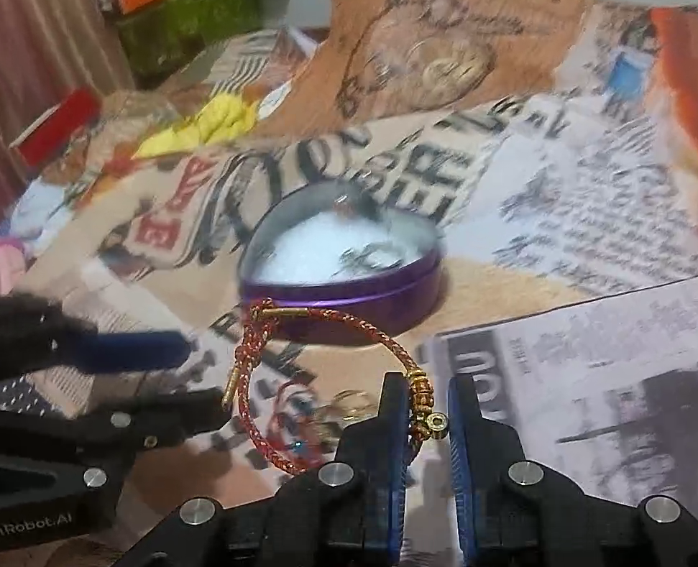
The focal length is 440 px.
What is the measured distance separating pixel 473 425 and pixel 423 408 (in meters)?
0.03

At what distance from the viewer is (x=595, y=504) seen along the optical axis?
0.07m

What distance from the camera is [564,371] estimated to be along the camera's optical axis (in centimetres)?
17.5

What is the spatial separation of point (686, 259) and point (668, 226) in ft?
0.08

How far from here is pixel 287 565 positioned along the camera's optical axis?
0.06m

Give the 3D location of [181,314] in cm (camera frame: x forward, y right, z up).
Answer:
(25.5, -10.2, -1.8)

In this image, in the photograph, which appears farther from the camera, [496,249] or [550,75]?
[550,75]

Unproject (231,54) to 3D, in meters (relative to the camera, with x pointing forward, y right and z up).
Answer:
(1.038, -0.329, 0.594)

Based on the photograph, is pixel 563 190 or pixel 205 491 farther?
pixel 563 190

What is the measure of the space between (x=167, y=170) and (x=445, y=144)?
24.7 centimetres

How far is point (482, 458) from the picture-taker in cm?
8.2

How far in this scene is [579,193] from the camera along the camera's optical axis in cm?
24.7

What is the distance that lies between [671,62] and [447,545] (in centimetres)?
66.8

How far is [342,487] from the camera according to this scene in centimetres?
7.6

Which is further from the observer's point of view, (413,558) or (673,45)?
(673,45)

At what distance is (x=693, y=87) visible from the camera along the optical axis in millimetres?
418

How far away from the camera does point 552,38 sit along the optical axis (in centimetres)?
45.9

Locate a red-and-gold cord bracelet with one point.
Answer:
(320, 340)
